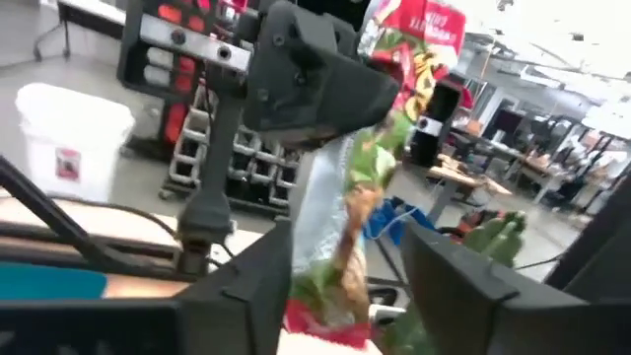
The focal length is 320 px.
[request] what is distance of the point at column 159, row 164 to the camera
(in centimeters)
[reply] It's about 252.3 centimeters away.
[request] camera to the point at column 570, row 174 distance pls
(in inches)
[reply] Somewhere near 192.6 inches.
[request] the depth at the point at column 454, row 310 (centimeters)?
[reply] The point at column 454, row 310 sits about 7.4 centimeters away.
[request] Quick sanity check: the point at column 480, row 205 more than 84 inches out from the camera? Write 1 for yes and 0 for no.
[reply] 1
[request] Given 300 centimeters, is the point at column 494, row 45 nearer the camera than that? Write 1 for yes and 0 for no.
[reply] 0
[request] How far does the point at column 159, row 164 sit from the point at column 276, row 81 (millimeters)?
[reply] Around 2679 millimeters.
